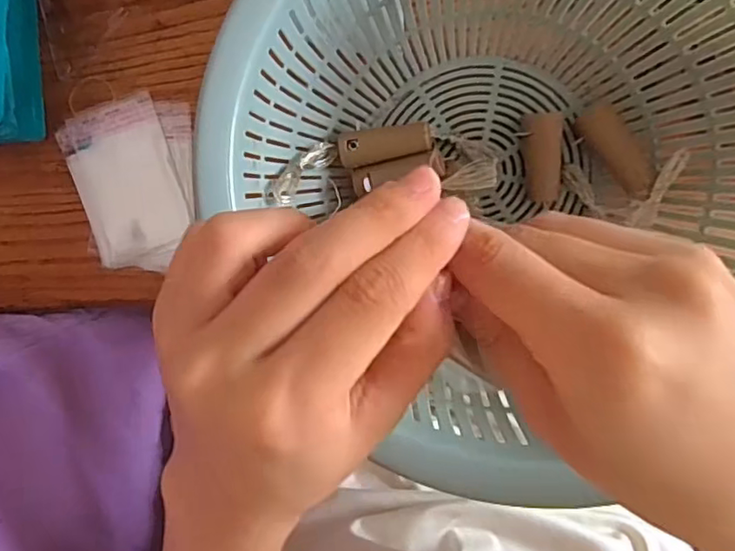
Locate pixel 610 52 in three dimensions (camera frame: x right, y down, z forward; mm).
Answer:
(129, -125, 342)

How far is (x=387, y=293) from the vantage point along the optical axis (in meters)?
0.15

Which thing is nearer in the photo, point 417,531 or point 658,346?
point 658,346

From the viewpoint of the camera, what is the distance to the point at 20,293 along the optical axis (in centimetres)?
36.1

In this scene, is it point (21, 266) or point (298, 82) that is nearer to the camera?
point (298, 82)

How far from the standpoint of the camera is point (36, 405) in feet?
0.90

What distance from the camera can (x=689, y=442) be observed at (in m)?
0.16

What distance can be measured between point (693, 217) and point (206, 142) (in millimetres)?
260

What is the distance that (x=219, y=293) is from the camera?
0.15 m

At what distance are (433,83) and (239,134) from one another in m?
0.15

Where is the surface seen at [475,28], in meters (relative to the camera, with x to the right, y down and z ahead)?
(0.059, -0.144, 0.343)

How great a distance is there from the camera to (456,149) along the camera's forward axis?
0.35 m

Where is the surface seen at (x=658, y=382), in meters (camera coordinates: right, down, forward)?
(0.064, 0.023, 0.150)

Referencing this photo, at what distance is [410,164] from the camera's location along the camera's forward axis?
1.098 feet

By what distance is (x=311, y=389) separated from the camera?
142mm

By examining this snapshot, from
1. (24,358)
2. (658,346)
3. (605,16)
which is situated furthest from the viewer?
(605,16)

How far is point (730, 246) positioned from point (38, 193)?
1.311ft

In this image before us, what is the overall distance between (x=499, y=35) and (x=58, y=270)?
315 mm

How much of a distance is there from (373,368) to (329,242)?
0.04 metres

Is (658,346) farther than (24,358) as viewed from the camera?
No

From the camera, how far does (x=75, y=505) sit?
0.30 metres

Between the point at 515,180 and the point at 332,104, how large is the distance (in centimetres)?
11.8

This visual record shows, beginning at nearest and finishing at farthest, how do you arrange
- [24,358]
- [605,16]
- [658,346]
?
[658,346], [24,358], [605,16]
